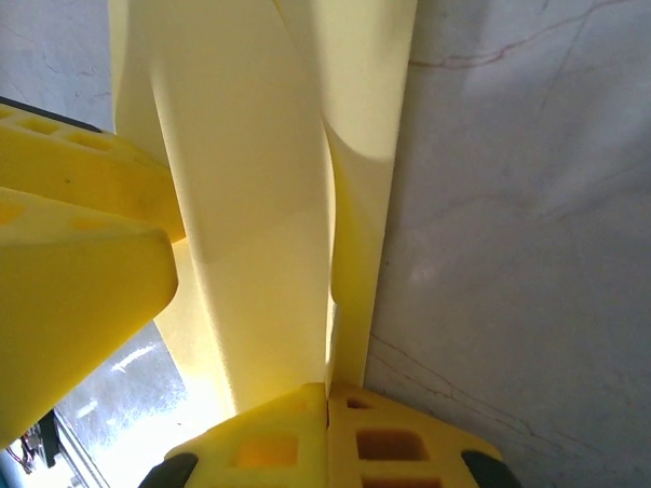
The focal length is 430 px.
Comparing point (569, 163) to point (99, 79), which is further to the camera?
point (99, 79)

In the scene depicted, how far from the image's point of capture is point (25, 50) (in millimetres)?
157

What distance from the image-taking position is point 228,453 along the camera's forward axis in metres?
0.064

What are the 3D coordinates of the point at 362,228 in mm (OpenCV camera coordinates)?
(6, -3, 75)

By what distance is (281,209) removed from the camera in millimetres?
86

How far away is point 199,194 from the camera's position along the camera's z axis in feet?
0.332

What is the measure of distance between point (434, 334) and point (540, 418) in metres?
0.020

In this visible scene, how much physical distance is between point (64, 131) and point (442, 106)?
97 mm

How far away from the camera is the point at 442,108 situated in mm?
61

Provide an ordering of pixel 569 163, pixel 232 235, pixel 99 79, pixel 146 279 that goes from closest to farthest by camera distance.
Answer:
pixel 569 163 → pixel 146 279 → pixel 232 235 → pixel 99 79

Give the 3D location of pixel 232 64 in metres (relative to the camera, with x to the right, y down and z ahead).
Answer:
(-0.018, -0.035, 0.083)

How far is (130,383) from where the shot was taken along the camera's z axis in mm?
180

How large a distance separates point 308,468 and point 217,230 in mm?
59

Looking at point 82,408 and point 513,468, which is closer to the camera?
point 513,468

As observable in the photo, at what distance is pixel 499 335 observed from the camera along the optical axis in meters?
0.065

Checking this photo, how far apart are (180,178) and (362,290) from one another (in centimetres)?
5.5

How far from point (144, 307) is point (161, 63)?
5.7cm

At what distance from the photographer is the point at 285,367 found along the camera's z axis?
0.100m

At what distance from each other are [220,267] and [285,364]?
0.093ft

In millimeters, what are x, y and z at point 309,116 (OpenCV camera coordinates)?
(-3, -23, 75)

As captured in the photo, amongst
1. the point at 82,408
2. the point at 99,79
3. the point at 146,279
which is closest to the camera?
the point at 146,279

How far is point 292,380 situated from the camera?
101 mm
